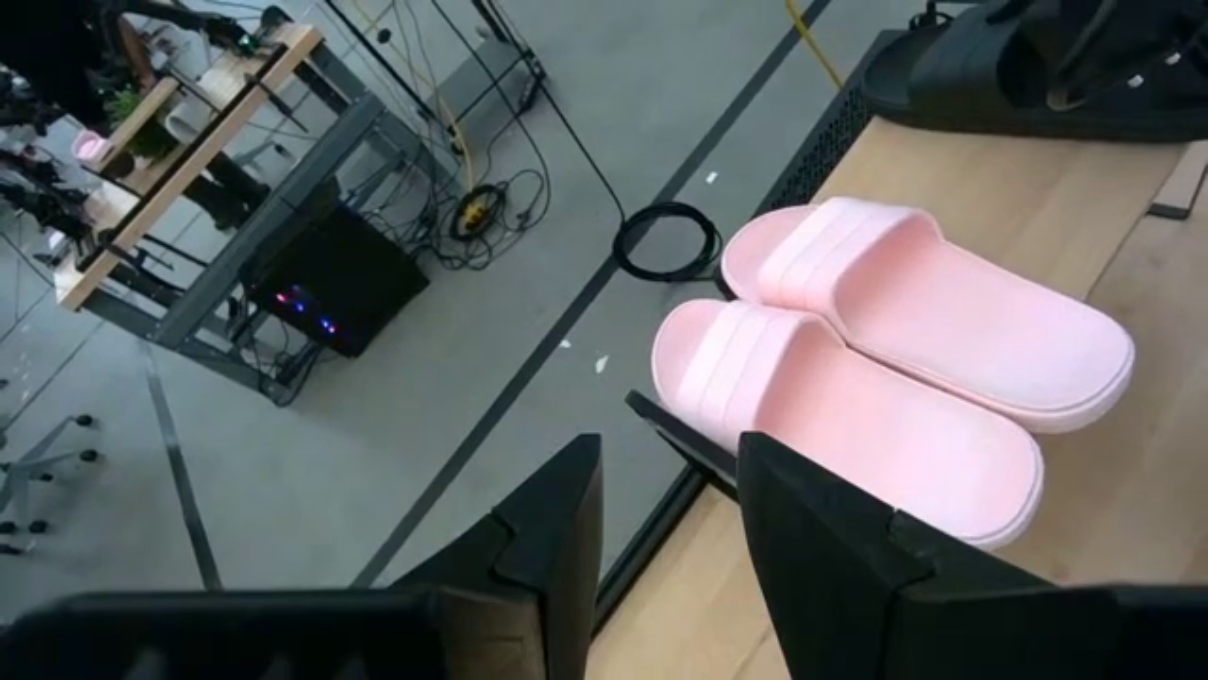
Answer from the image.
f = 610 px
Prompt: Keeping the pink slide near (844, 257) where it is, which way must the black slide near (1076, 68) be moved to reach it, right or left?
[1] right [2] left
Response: [2] left

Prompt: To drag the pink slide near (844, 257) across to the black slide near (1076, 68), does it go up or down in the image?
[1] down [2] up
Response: [2] up

